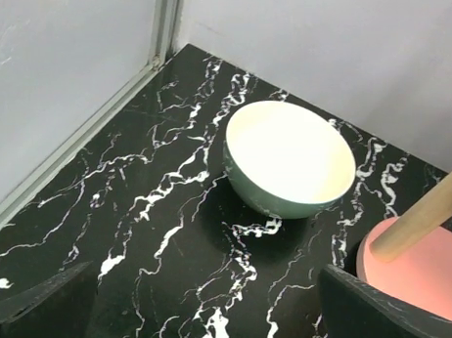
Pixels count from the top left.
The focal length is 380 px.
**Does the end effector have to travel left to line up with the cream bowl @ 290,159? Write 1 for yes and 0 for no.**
0

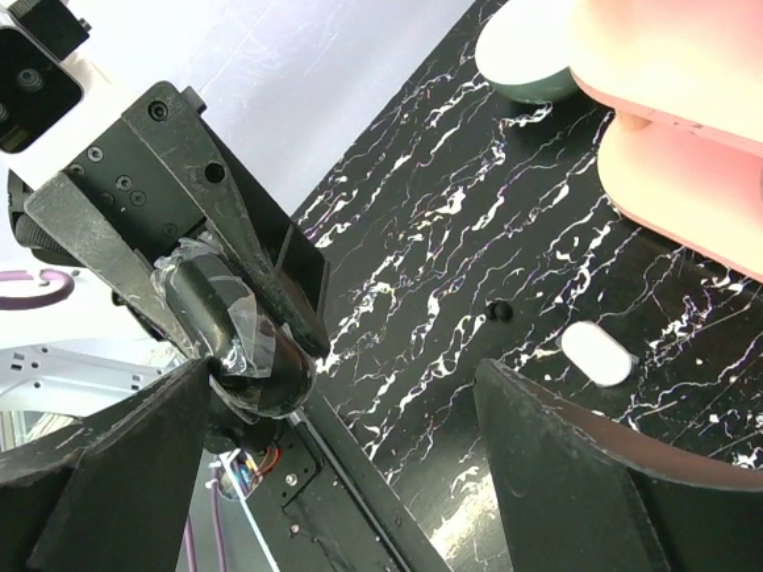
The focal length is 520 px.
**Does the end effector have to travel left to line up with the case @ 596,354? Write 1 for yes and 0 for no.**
0

